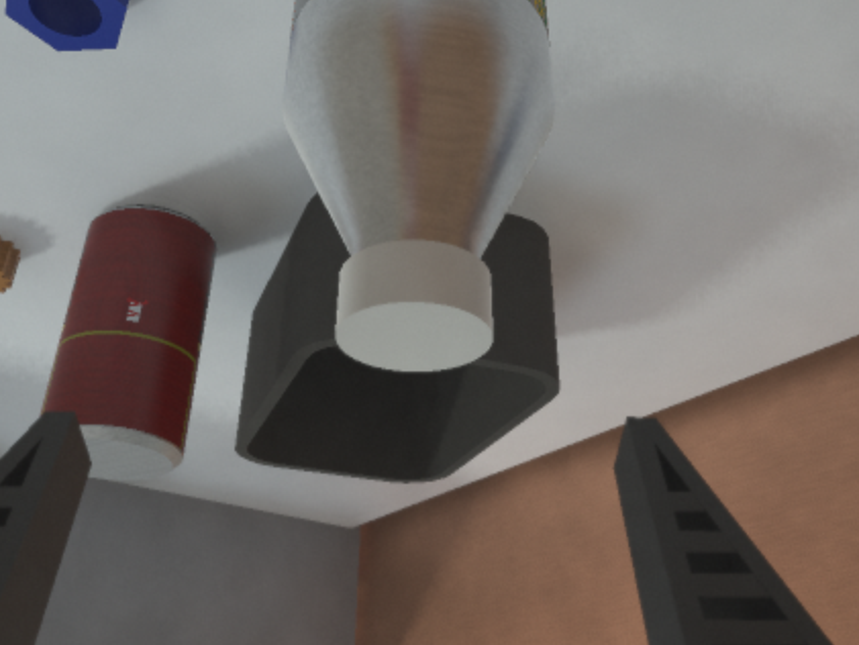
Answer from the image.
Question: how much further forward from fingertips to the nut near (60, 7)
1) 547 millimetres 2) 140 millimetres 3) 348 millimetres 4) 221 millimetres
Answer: 4

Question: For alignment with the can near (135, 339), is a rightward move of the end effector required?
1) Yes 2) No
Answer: 2

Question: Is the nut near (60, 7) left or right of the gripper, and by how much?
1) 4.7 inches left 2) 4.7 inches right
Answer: 1

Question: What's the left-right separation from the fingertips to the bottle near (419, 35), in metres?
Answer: 0.011 metres right

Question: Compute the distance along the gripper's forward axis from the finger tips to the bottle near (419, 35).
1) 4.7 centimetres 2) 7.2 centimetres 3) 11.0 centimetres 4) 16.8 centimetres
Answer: 2

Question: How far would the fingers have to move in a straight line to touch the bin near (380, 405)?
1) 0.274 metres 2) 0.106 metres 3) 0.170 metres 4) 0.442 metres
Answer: 4

